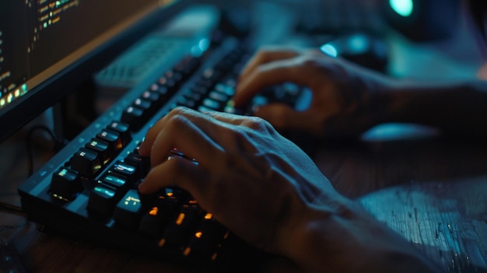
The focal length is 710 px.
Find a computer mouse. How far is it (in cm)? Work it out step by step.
Location: (359, 50)
Opposite edges: (324, 43), (388, 56)
Apparent span = √((388 - 324)² + (56 - 43)²) = 65 px
Real span ≈ 9.5 cm
Distance from the camera = focal length × real span / apparent span = 710 × 9.5 / 65 = 103.8 cm
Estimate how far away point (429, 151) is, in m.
0.846
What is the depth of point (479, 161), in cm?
82.7
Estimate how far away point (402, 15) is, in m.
1.120
